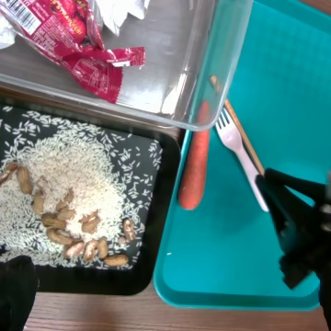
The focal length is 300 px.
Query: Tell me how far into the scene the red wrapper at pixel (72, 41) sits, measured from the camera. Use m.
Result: 0.285 meters
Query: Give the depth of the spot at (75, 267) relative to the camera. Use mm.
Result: 350 millimeters
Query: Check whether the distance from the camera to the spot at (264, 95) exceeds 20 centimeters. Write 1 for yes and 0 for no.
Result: 1
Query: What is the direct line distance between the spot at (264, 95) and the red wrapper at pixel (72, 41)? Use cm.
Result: 23.9 centimeters
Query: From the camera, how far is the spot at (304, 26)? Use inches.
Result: 15.2 inches
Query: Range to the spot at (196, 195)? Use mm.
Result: 352 millimeters
